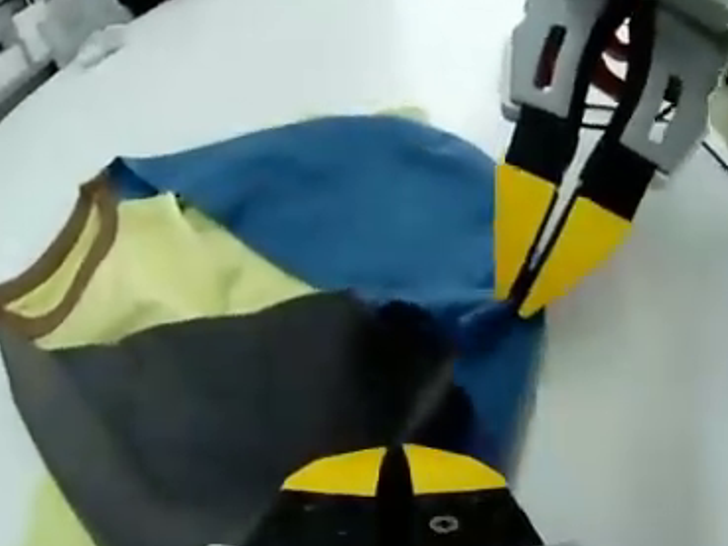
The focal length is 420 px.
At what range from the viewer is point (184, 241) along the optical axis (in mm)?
225

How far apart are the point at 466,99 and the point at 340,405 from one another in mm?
256

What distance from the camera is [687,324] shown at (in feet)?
0.503

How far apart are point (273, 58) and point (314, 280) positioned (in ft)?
1.126

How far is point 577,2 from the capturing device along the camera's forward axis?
0.111 meters

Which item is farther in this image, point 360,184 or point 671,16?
point 360,184

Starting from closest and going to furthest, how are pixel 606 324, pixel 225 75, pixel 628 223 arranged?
1. pixel 628 223
2. pixel 606 324
3. pixel 225 75

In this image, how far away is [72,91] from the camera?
1.826 ft

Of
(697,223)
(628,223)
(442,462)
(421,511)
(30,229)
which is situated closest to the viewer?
(421,511)

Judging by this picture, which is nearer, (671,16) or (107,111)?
(671,16)

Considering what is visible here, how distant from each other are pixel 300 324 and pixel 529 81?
12.1cm

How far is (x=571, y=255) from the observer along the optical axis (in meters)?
0.126

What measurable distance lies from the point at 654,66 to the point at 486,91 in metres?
0.215

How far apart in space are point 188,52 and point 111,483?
58.1 cm

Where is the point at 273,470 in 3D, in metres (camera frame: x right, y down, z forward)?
(-0.032, 0.067, 0.130)

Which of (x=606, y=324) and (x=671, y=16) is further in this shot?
(x=606, y=324)

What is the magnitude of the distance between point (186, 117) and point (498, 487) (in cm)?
39.0

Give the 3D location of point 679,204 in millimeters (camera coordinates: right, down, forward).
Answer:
(192, -41, 200)

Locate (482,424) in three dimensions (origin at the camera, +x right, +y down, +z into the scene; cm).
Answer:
(4.2, 5.4, 13.8)

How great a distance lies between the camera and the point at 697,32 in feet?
0.300

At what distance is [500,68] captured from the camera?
331 mm

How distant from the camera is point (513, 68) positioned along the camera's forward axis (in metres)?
0.127

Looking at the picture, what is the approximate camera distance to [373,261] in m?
0.195
